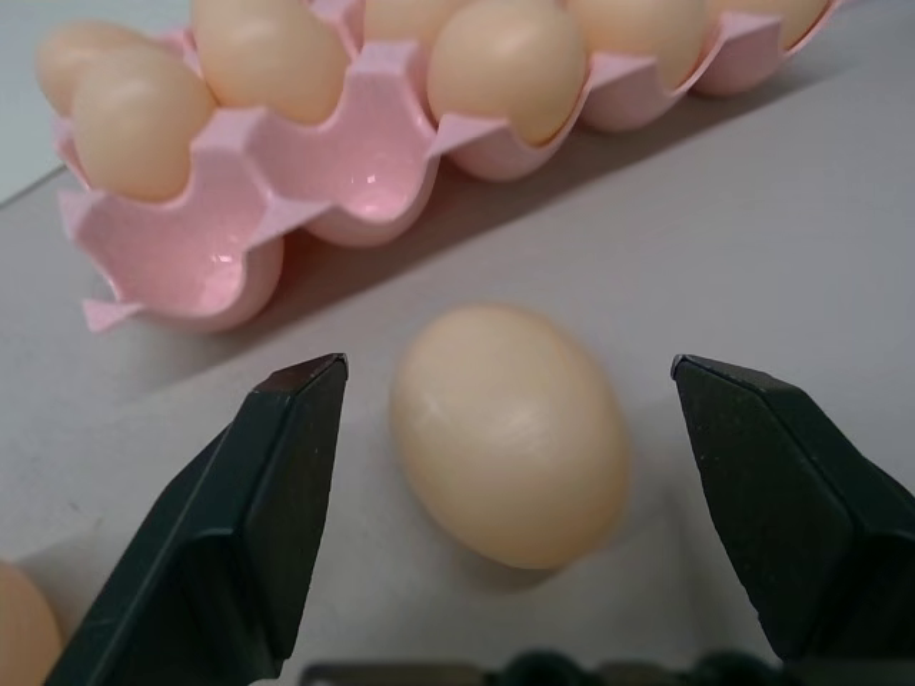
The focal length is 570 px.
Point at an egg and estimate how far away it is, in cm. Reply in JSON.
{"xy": [511, 436], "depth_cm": 8.4}
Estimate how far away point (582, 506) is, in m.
0.086
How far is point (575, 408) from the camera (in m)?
0.088
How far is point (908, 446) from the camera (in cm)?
10.4
